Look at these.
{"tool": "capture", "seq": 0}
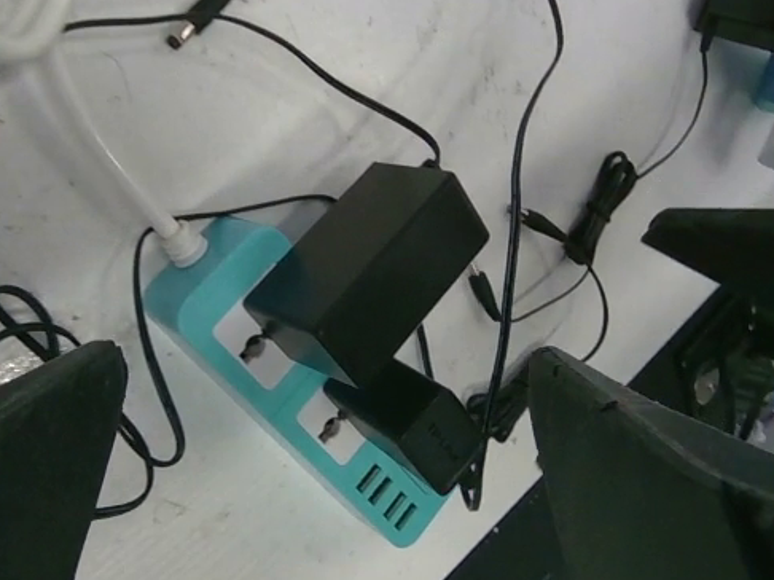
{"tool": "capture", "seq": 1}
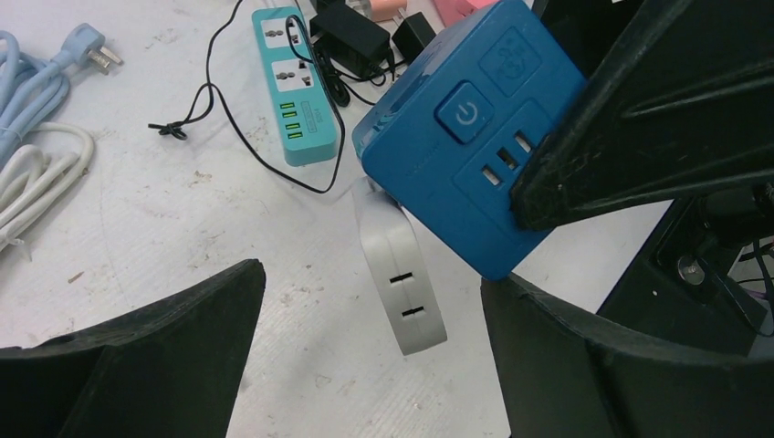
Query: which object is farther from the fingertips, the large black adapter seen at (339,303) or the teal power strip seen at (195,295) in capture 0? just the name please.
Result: The teal power strip.
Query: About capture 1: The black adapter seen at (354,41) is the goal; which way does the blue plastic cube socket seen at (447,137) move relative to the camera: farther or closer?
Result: Farther.
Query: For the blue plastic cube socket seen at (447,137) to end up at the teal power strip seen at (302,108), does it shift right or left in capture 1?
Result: Left.
